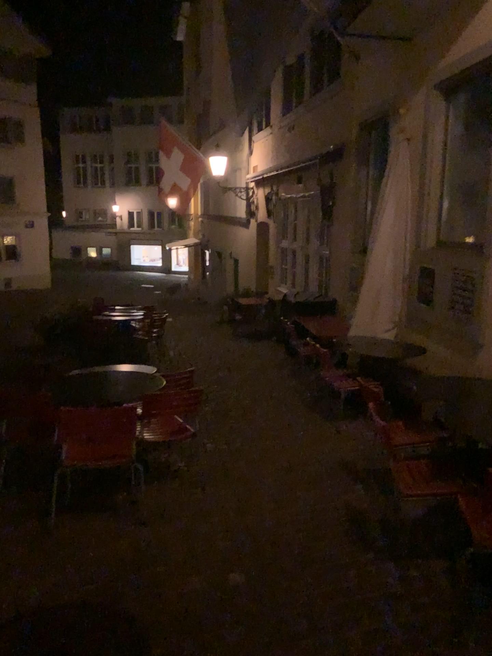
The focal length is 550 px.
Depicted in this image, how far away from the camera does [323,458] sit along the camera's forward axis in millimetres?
4348

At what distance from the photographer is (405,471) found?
2.94m

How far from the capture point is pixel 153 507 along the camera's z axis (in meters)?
3.53

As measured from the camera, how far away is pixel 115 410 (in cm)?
324

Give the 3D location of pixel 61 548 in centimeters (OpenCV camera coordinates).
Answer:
(-101, 125, 299)

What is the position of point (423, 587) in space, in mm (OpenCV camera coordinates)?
(851, 1274, 2609)

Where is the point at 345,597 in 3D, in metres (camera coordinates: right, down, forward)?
(0.47, 1.30, 2.56)

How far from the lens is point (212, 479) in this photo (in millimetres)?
4008

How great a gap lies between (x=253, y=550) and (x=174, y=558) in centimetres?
44

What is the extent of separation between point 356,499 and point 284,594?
1135 millimetres

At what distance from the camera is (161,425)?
364 centimetres

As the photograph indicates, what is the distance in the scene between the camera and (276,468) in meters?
4.18

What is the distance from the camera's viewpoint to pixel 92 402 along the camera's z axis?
3.47m

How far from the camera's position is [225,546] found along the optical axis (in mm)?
3059

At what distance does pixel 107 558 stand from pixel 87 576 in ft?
0.59
